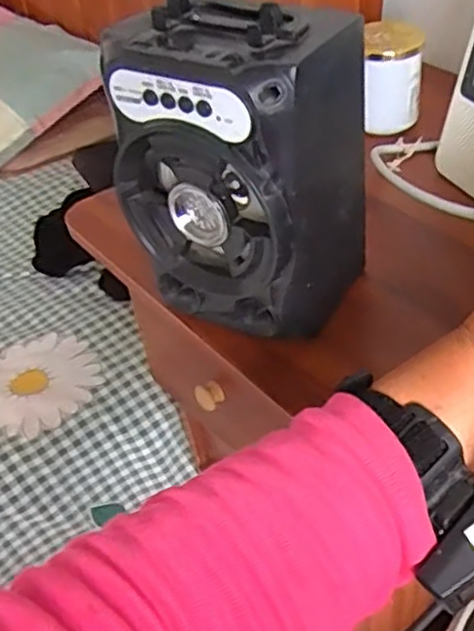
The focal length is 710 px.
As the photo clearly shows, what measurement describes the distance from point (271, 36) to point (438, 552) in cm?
27.1

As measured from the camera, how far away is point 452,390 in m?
0.33

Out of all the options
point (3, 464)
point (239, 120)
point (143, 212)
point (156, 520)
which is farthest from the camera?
point (3, 464)

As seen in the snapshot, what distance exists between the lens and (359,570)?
0.973 ft

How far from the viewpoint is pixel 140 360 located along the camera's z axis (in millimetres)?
849

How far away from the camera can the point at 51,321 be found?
0.90 metres

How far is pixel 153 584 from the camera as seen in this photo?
0.28 metres

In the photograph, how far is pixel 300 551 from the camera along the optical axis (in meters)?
0.29

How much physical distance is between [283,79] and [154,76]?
6.9cm

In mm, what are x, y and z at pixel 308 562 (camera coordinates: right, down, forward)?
(30, 102, 289)

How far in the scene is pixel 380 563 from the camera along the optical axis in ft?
0.99

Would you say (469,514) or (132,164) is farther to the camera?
(132,164)

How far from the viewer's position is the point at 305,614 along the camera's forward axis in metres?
0.29

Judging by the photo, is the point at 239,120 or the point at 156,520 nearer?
the point at 156,520

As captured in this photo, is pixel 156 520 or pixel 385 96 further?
pixel 385 96

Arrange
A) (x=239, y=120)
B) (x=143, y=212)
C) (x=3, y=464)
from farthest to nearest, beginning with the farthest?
(x=3, y=464) > (x=143, y=212) > (x=239, y=120)

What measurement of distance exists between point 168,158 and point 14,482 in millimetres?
498

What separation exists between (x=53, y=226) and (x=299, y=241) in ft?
1.95

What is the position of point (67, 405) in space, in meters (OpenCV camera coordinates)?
(-0.184, 0.100, 0.808)

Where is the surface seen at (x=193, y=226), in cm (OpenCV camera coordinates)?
(-2.5, -5.4, 43.5)

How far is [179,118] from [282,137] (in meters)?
0.06

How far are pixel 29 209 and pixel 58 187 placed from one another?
0.06 metres

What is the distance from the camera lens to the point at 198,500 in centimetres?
30.2
